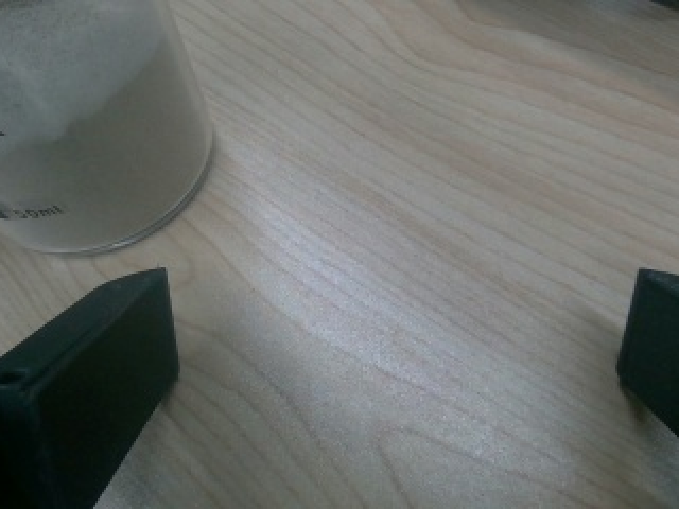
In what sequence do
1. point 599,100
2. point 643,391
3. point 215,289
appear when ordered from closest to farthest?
point 643,391
point 215,289
point 599,100

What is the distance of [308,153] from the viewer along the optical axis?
0.109 meters

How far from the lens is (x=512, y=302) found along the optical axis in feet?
0.296

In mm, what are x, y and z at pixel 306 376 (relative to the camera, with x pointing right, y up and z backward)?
(-6, -22, -84)

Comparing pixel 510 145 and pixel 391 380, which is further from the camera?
pixel 510 145

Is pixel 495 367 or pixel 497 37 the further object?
pixel 497 37

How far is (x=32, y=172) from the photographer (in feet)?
0.250

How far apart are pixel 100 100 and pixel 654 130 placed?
0.121 m

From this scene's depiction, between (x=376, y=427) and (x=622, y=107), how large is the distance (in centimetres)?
10.0

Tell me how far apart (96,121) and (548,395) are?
0.296 ft

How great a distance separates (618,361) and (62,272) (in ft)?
0.358

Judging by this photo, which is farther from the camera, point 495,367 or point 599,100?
point 599,100

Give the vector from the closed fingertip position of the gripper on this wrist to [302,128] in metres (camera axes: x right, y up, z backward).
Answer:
(-0.022, 0.037, -0.001)

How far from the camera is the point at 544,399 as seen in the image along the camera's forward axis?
81 mm

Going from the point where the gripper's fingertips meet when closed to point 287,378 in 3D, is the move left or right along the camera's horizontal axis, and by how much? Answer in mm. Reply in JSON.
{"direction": "left", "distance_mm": 22}

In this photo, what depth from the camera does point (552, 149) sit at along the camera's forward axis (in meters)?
0.108

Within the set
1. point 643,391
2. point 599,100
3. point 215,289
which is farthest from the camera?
point 599,100

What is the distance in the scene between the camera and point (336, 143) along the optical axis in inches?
4.33

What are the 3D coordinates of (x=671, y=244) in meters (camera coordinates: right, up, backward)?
(0.071, 0.002, -0.095)

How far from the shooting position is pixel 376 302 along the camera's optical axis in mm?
91

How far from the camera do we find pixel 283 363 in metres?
0.086

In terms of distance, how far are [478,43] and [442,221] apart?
0.060m

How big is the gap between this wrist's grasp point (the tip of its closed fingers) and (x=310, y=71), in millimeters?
59

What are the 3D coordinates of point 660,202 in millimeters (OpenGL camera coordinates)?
(72, 12, -100)

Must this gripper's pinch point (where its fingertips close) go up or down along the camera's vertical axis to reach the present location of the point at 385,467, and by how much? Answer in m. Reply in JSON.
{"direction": "down", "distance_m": 0.029}

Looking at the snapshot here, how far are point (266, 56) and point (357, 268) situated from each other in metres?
0.068

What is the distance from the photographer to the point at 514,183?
4.07 inches
